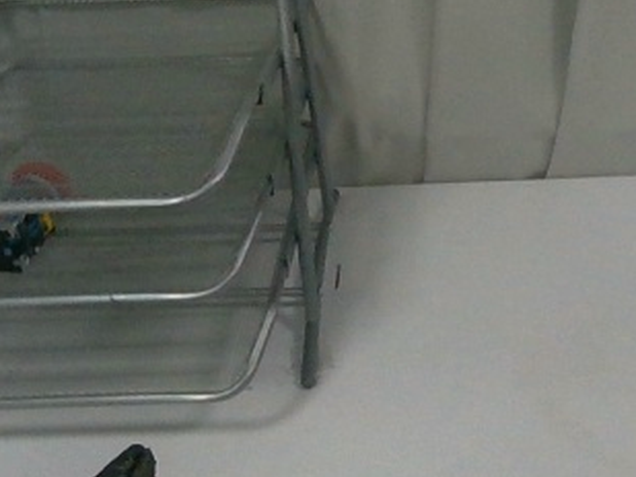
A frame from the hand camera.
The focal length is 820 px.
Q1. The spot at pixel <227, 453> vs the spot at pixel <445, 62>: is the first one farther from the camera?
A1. No

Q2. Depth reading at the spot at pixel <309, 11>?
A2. 70.1cm

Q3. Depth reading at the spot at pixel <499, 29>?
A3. 69.9cm

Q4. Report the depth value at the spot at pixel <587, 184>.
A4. 75.4cm

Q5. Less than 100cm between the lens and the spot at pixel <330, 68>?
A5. Yes

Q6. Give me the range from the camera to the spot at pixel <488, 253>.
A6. 65.7cm

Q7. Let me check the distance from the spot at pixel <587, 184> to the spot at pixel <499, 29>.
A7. 17.0cm

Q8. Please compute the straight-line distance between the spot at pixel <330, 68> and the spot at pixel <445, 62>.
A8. 10.2cm

